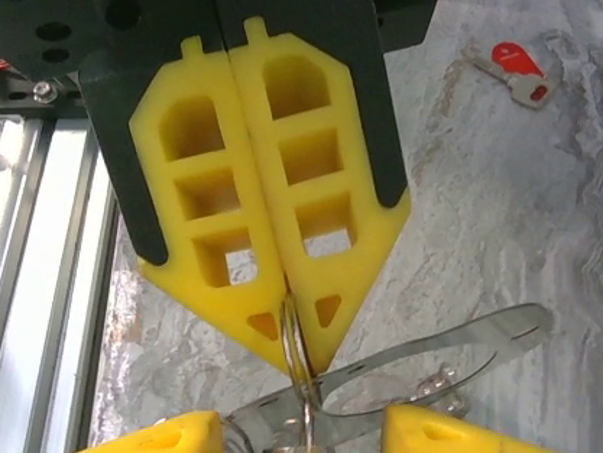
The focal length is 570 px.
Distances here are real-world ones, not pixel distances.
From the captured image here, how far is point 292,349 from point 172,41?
0.059m

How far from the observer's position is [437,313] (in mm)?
283

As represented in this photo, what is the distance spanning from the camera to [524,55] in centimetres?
36.3

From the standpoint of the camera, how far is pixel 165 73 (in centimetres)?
9.7

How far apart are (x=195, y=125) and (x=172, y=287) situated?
1.18 inches

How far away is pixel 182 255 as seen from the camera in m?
0.102

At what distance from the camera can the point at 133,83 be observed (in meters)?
0.097

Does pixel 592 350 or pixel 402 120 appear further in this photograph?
pixel 402 120

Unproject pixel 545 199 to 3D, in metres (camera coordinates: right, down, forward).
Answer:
(0.136, -0.015, 0.315)

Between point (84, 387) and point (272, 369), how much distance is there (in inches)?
3.51

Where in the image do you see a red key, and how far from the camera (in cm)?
(524, 67), 35.8 cm

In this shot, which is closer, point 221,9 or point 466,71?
point 221,9

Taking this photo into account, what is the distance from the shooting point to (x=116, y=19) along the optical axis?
3.99 inches

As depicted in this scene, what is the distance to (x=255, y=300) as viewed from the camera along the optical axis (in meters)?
0.104

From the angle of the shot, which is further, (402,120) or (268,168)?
(402,120)

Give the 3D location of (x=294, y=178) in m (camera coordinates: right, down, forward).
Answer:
(-0.001, -0.009, 0.106)

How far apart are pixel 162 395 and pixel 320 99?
0.202 metres

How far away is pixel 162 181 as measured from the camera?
0.099m
